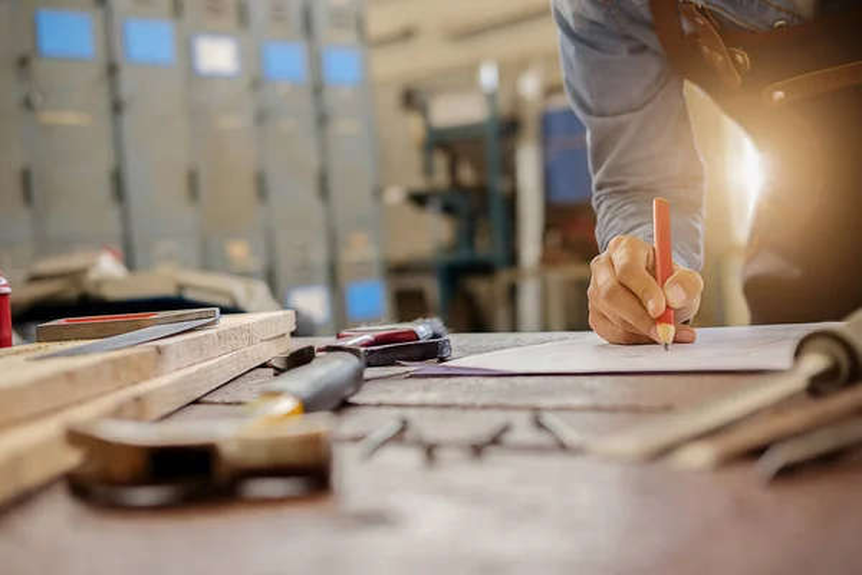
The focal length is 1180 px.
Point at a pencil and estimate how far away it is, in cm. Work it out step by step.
Position in the image: (663, 265)
Edges: (660, 199), (667, 348)
Apparent size = sqrt((667 - 660)^2 + (348 - 199)^2) = 149 px
True size ≈ 13.3 cm
Distance from the camera = focal length * true size / apparent size = 1180 * 13.3 / 149 = 105.3 cm
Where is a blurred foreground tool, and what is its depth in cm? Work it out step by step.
Position in the image: (197, 460)
Edges: (68, 477), (329, 452)
Apparent size = sqrt((329 - 68)^2 + (477 - 452)^2) = 262 px
True size ≈ 15.2 cm
Distance from the camera = focal length * true size / apparent size = 1180 * 15.2 / 262 = 68.5 cm
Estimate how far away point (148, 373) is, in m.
0.869
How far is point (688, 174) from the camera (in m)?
1.460
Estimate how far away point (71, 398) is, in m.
0.776
